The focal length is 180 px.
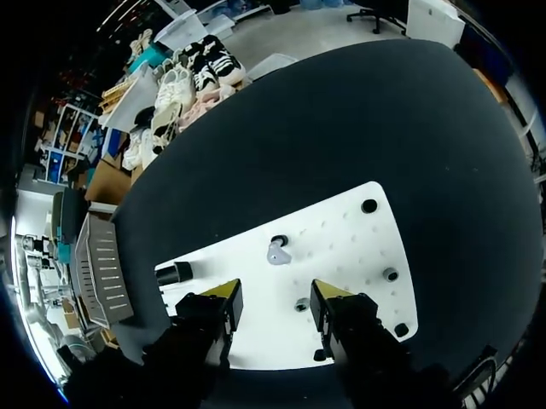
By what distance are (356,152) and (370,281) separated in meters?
0.118

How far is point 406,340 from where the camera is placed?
11.3cm

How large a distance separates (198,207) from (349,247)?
0.170 metres

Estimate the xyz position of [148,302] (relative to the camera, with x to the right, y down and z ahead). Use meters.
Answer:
(-0.228, 0.158, 0.230)

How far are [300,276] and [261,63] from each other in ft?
5.378

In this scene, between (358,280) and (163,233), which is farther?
(163,233)

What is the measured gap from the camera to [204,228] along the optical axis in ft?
0.642

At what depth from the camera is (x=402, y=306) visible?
117 mm

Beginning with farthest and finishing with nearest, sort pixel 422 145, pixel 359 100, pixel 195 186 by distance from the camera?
pixel 195 186 > pixel 359 100 > pixel 422 145

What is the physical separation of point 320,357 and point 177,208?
0.243 meters

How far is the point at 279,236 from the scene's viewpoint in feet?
0.497

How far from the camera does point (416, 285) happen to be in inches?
4.71

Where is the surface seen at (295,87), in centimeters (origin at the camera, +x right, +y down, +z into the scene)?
(2.3, -15.4, 17.9)

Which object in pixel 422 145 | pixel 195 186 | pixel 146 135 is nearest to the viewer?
pixel 422 145

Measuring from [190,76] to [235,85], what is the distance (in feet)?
0.870

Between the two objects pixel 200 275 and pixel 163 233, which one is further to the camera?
pixel 163 233

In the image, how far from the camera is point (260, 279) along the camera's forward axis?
0.528 feet

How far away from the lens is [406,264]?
12.2 cm

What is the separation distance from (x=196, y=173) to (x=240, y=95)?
0.402 ft

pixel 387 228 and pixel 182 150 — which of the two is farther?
pixel 182 150

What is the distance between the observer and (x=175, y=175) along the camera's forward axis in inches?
8.80

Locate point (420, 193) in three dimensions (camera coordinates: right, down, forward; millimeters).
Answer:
(133, -19, 128)

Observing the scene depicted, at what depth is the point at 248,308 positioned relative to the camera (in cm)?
16.2
